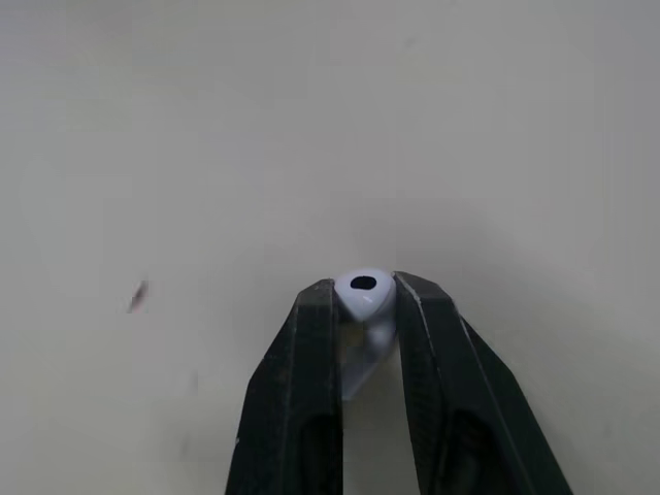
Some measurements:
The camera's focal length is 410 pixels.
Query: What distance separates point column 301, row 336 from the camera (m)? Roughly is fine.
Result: 0.07 m from the camera.
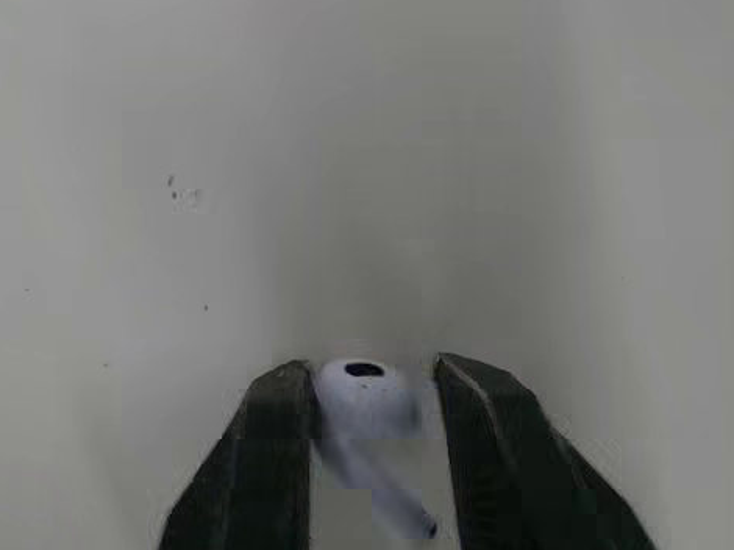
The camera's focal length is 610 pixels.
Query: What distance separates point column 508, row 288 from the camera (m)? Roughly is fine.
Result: 0.10 m from the camera.
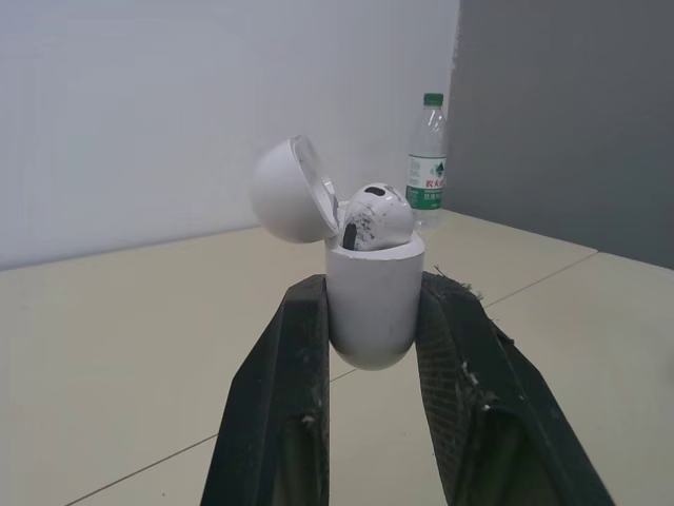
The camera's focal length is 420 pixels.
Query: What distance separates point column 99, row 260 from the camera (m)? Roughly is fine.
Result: 0.52 m from the camera.
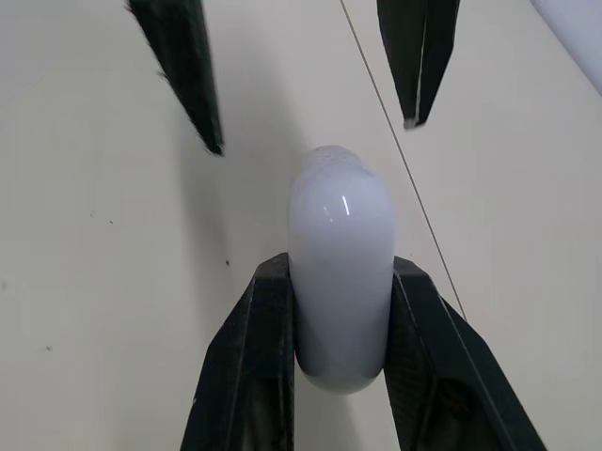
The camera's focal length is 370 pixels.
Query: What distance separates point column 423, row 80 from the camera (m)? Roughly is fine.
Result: 0.08 m from the camera.
